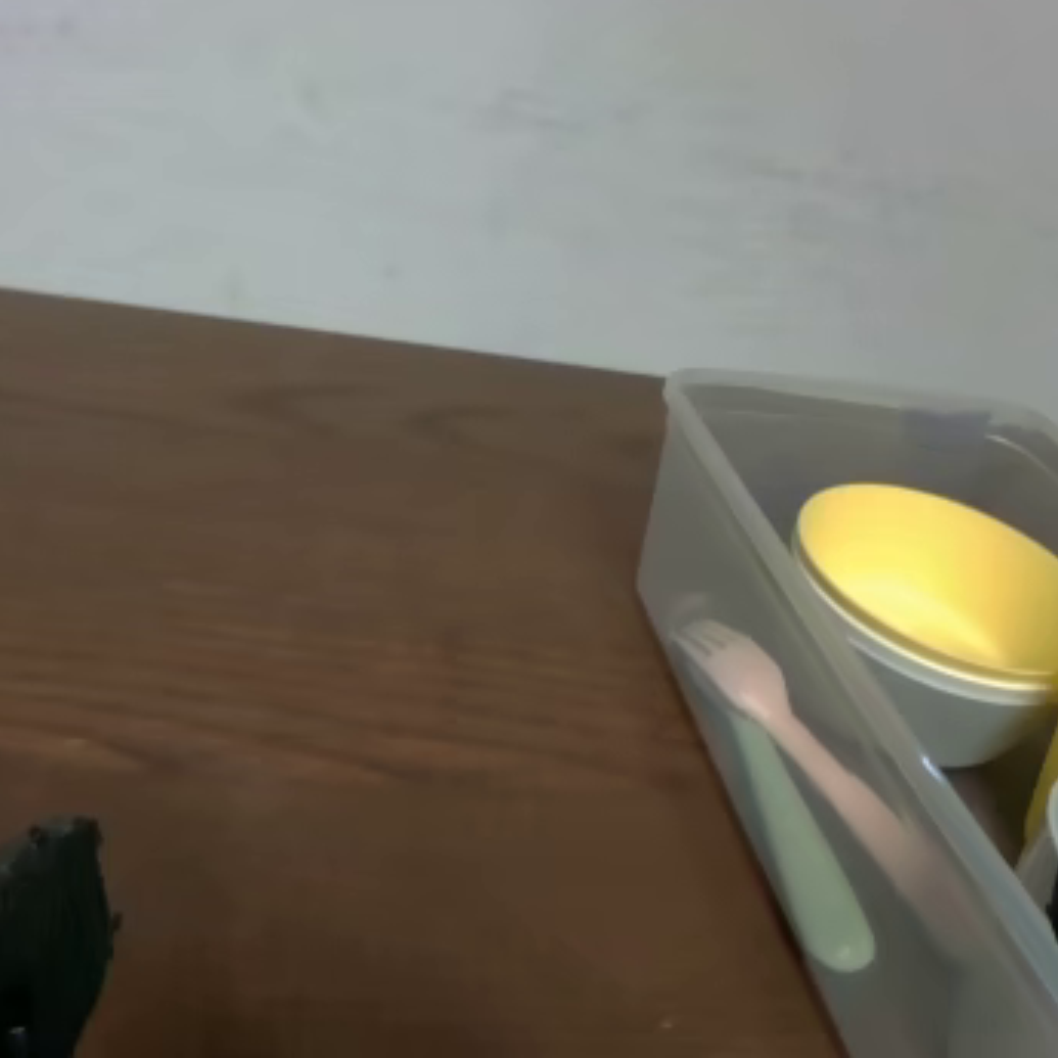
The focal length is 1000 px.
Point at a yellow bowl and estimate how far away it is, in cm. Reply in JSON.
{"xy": [933, 571], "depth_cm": 42.3}
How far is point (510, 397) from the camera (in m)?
0.58
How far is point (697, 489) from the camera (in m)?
0.36
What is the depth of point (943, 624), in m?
0.42
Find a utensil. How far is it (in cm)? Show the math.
Pixel: (832, 924)
Edge pixels: (712, 665), (850, 970)
Size in pixels = sqrt((850 - 712)^2 + (970 - 665)^2) = 335 px
True size ≈ 10.8 cm
Distance from the camera = focal length * true size / size in pixels = 1000 * 10.8 / 335 = 32.2 cm
